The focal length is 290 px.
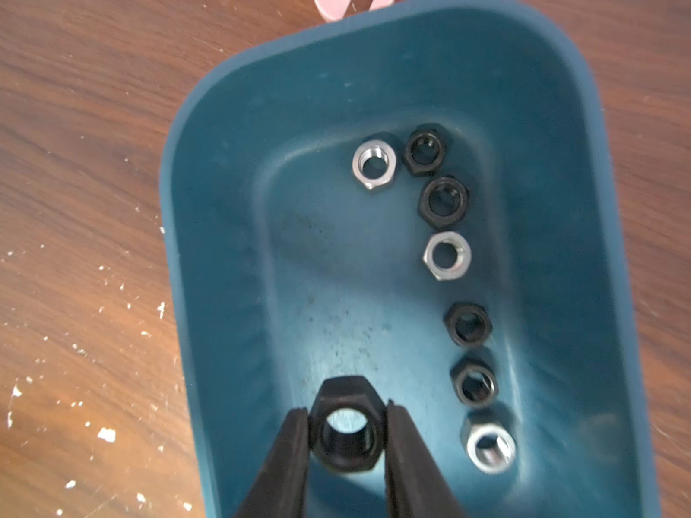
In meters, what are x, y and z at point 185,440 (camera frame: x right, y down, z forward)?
(-0.107, 0.113, 0.189)

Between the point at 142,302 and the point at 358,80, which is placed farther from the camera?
the point at 142,302

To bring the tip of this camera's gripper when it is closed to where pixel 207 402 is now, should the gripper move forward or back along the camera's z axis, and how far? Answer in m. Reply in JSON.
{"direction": "forward", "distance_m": 0.033}

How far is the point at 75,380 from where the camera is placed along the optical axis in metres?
0.200

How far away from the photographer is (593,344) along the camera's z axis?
113 mm

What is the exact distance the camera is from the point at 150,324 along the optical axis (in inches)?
7.61

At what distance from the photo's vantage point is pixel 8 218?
209 mm

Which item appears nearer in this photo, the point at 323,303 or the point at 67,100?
the point at 323,303

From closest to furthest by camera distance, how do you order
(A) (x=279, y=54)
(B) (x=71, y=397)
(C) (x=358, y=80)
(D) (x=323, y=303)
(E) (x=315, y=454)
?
(E) (x=315, y=454)
(A) (x=279, y=54)
(C) (x=358, y=80)
(D) (x=323, y=303)
(B) (x=71, y=397)

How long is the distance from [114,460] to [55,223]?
16.3cm

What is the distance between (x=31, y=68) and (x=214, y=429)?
28.0cm

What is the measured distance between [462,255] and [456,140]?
0.201 feet

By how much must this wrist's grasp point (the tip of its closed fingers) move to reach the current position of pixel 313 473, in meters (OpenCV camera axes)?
(-0.022, 0.071, 0.083)

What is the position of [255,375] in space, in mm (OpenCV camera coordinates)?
(-52, 64, 167)

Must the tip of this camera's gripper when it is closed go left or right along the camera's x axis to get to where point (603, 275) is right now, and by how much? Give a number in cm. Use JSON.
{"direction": "right", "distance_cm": 8.8}

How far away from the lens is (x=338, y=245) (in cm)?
17.8

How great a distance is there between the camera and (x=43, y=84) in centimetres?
20.7

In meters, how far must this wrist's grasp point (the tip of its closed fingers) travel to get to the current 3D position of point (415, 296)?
0.092

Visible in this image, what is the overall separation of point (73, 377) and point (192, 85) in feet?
0.688

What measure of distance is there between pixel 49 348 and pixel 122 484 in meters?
0.105

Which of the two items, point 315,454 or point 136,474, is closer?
point 315,454

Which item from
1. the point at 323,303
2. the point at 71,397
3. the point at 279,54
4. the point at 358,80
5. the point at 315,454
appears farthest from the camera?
the point at 71,397

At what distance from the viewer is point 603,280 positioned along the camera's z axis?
105 mm

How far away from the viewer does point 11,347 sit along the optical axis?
0.679 ft

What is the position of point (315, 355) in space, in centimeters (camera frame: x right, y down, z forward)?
(-1.8, 5.5, 17.8)

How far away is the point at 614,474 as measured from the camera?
11.1 cm

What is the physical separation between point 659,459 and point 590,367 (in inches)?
3.87
